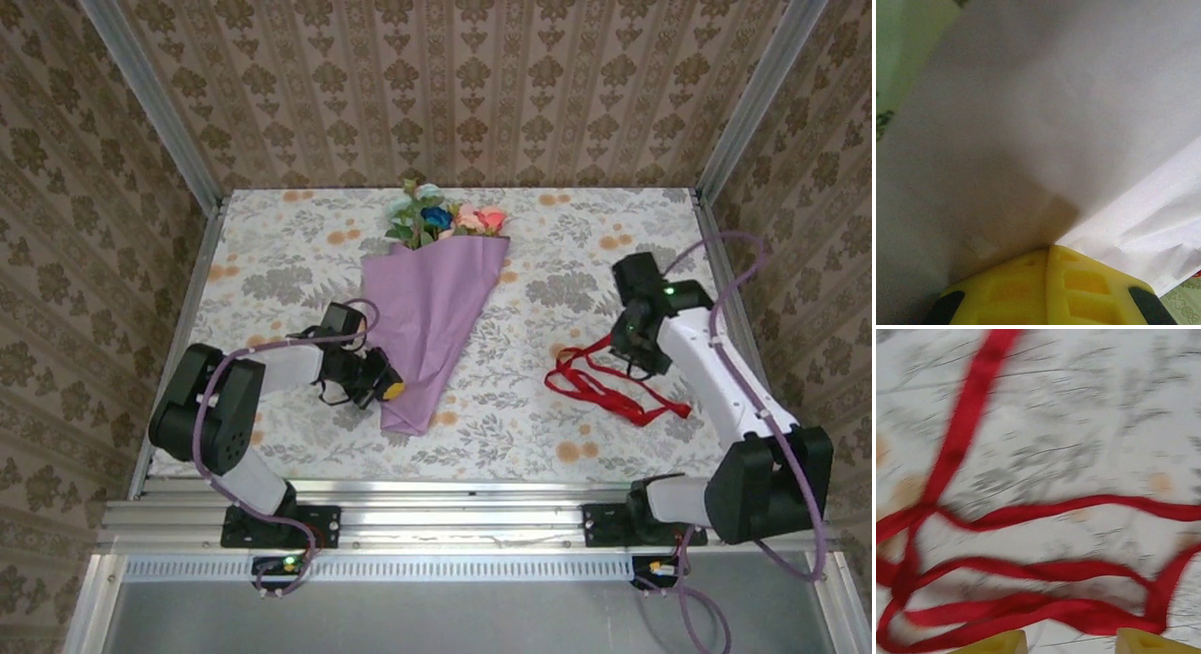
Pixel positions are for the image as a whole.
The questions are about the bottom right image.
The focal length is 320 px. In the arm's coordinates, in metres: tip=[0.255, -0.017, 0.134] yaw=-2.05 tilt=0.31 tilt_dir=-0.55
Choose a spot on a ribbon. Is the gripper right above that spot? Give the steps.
Ribbon: pixel (1050, 612)
Where the gripper would land: (1065, 554)
Error right in the picture ≈ -0.012 m
Error up in the picture ≈ -0.039 m
Picture right, in the arm's axes = (cos(yaw), sin(yaw)) = (cos(-2.05), sin(-2.05)) = (-0.461, -0.887)
Picture up, in the arm's axes = (-sin(yaw), cos(yaw)) = (0.887, -0.461)
Move = error right × picture right + error up × picture up = -0.012 × (-0.461, -0.887) + (-0.039) × (0.887, -0.461) = (-0.029, 0.029) m
Target = tip + move = (0.255, -0.017) + (-0.029, 0.029) = (0.226, 0.012) m
Distance to move = √((-0.029)² + 0.029²) = 0.041 m
Lined up (within 0.02 m)? 0.041 ≥ 0.02, so no
